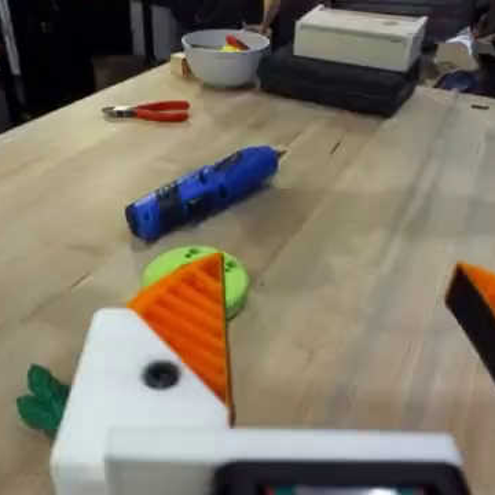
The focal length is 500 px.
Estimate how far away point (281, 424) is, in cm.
33.2
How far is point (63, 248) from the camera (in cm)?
48.6
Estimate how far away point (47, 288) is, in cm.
43.8
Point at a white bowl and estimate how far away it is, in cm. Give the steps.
Position in the image: (223, 69)
Opposite edges: (187, 58), (260, 58)
Apparent span = 260 - 187 = 73 px
Real span ≈ 12.2 cm
Distance from the camera = focal length * real span / apparent span = 500 * 12.2 / 73 = 83.6 cm
